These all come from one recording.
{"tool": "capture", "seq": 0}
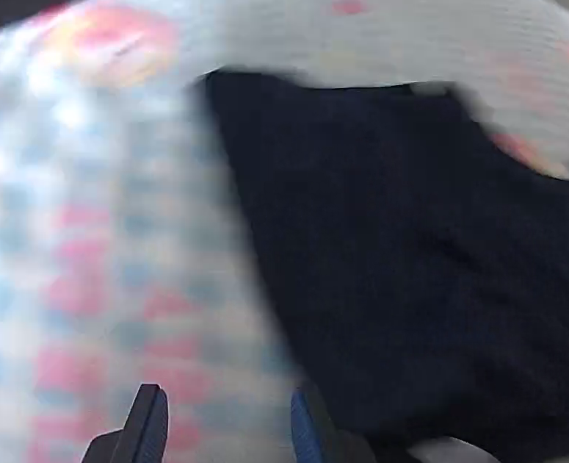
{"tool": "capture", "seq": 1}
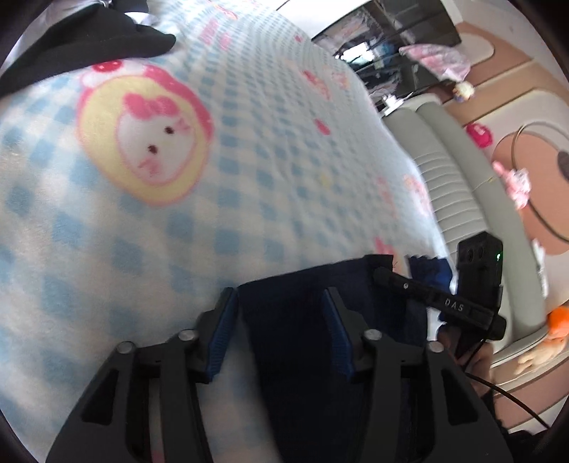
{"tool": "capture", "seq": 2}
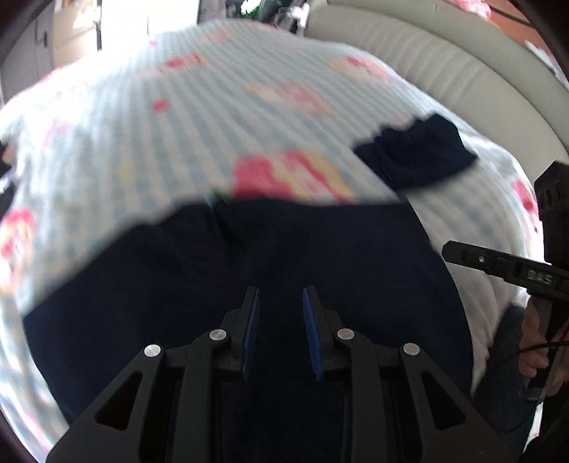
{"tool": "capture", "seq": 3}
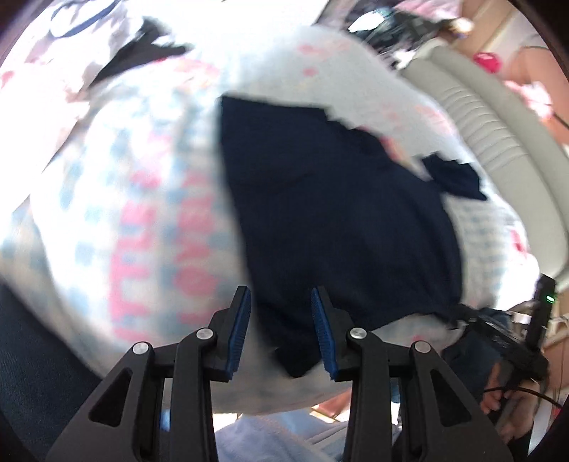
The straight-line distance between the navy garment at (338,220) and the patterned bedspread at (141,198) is 16.3 cm.
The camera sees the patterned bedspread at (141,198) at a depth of 13.9 cm.
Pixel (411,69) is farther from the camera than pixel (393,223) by 70.1 cm.
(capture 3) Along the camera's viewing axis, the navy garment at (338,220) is 18.9 cm out.
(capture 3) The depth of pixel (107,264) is 10.9 cm.
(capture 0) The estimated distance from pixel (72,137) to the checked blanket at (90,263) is 8.9 cm.
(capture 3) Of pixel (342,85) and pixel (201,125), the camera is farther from pixel (342,85).
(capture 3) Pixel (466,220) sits 33.2 cm from the camera.
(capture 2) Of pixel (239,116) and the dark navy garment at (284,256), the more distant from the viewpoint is pixel (239,116).
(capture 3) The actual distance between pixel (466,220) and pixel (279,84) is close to 45.6 cm.
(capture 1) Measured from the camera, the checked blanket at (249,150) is 19.0 cm away.
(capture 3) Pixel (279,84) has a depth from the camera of 33.1 cm.
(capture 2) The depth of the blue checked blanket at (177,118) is 27.4 cm.
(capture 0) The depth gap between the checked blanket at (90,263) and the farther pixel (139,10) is 17.4 cm.
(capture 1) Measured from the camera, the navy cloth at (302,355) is 13.2 cm away.
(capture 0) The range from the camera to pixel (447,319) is 19.4 cm.
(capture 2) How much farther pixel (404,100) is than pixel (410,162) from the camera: 12.7 cm.
